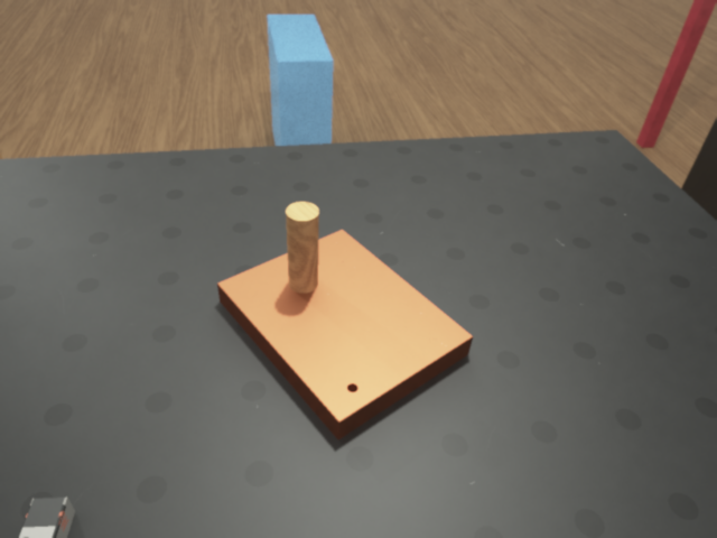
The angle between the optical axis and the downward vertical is 49 degrees.
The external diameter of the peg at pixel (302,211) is 2 centimetres.
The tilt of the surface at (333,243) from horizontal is 0 degrees.
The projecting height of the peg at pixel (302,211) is 6 centimetres.
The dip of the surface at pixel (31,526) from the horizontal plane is 0 degrees.
